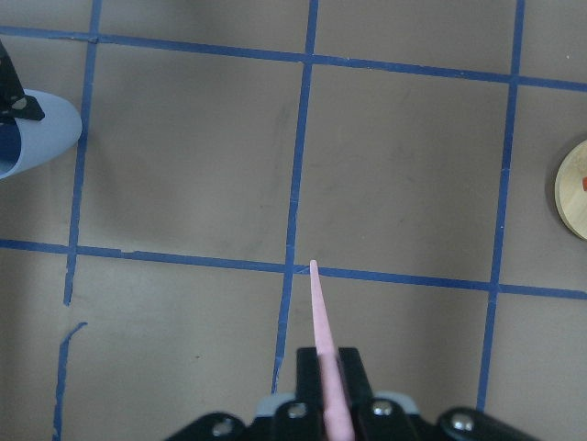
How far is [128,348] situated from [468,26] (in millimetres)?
529

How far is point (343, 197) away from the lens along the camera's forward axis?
1.582ft

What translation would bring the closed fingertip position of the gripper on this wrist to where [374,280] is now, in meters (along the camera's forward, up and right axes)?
(0.325, -0.011, 0.078)

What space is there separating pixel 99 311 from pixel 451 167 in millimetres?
430

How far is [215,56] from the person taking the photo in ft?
1.563

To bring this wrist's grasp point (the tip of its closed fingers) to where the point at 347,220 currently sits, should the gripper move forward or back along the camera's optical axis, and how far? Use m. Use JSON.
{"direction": "forward", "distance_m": 0.323}

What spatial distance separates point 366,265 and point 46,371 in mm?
383

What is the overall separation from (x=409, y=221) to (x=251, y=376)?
25.1cm

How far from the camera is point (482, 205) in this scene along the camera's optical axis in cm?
48.5

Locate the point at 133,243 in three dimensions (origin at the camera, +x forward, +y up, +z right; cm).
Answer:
(48.0, -2.6, -18.2)

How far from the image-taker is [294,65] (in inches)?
18.82

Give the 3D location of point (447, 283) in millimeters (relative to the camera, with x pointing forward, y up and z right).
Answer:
(487, -72, 173)

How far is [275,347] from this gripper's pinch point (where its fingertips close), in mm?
338

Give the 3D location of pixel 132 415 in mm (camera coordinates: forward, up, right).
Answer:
(485, -222, -185)

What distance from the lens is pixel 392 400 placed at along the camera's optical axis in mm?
118

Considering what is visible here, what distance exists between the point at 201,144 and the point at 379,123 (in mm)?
201

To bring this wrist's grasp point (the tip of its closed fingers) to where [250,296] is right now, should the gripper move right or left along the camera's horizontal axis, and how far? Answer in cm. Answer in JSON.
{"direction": "left", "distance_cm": 6.2}

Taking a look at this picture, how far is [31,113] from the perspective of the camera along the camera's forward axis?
0.354m

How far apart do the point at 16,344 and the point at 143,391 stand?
6.02 inches

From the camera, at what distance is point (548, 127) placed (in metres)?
0.484

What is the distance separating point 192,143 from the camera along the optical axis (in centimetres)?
47.8

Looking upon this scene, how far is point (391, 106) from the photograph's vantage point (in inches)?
18.92
